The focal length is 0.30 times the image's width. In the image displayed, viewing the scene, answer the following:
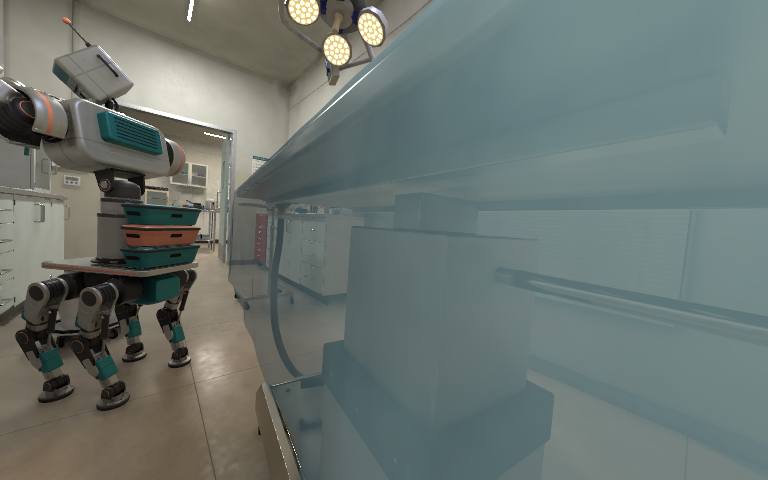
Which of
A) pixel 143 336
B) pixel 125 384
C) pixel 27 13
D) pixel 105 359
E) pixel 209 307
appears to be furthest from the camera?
pixel 27 13

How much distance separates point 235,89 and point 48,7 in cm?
186.0

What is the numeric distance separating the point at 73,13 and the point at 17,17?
1.521ft

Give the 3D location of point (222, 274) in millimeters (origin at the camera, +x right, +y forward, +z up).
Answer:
(-2180, 3630, -466)

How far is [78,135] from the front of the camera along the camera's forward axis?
1.026 m

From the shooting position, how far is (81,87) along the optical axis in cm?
110.6

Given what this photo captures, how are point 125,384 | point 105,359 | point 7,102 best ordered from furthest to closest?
point 125,384 > point 105,359 > point 7,102

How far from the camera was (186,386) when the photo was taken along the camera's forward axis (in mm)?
1245

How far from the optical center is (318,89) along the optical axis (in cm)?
388.8

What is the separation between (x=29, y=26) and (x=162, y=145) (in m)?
3.574

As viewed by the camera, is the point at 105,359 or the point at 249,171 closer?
the point at 105,359

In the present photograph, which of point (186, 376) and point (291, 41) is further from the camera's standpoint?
point (291, 41)

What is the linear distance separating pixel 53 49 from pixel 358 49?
341.0 cm

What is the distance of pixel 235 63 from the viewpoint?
4.126 m

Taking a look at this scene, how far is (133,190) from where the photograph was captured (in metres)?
1.221

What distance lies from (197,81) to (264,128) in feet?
3.335

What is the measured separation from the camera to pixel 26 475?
31.14 inches

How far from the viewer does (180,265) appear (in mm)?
1255

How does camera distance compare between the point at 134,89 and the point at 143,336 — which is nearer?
the point at 143,336

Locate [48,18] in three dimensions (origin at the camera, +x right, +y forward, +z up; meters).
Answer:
(-3.710, 2.973, 2.449)

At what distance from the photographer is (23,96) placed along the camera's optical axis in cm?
93.3

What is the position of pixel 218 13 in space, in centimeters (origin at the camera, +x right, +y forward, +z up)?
(-192.3, 312.4, 263.1)

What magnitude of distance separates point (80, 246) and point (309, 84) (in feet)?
11.963
